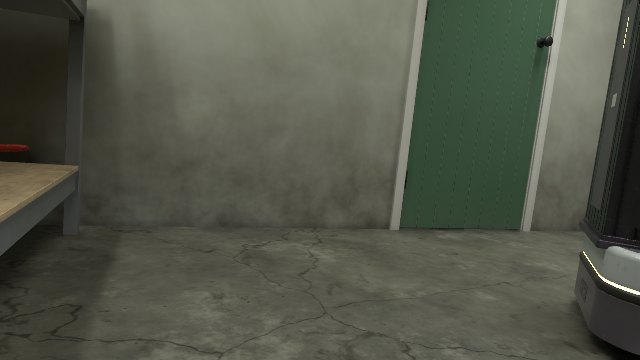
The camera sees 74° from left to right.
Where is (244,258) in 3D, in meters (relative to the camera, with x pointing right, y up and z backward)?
(-0.252, -0.262, -1.424)

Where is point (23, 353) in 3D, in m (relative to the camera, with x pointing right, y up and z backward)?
(-0.533, -0.312, -0.766)

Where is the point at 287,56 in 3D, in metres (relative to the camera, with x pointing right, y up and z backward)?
(-0.137, 0.521, -1.799)

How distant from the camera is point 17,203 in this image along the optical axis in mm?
847

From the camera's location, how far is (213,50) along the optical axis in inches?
66.67

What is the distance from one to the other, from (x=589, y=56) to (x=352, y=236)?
5.686ft

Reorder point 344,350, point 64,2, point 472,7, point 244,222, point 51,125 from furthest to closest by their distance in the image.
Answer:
1. point 472,7
2. point 244,222
3. point 51,125
4. point 64,2
5. point 344,350

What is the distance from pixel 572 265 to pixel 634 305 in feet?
2.972

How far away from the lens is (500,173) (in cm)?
228.8

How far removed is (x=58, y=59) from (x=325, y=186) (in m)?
1.144

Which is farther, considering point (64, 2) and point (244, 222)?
point (244, 222)

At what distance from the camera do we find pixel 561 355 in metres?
0.964

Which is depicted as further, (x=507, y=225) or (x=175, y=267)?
(x=507, y=225)

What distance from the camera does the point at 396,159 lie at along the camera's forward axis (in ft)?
6.734

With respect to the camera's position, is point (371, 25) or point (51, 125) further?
point (371, 25)

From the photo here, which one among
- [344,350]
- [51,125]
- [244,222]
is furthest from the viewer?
[244,222]

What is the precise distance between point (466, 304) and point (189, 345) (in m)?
0.769

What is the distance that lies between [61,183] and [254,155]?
745 mm

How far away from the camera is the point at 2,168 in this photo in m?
1.248

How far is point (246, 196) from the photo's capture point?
182.5 centimetres

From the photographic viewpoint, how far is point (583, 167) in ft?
8.177

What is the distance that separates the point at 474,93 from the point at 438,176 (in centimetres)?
45.8

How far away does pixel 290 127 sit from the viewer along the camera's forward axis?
1.848 metres
